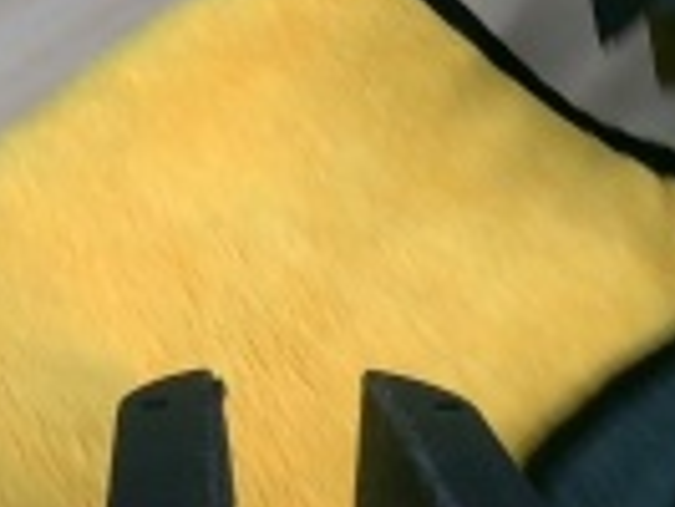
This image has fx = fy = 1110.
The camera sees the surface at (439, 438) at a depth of 9.2 cm.
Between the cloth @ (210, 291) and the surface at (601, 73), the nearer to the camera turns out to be the cloth @ (210, 291).
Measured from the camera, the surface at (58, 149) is 21.0 cm away.
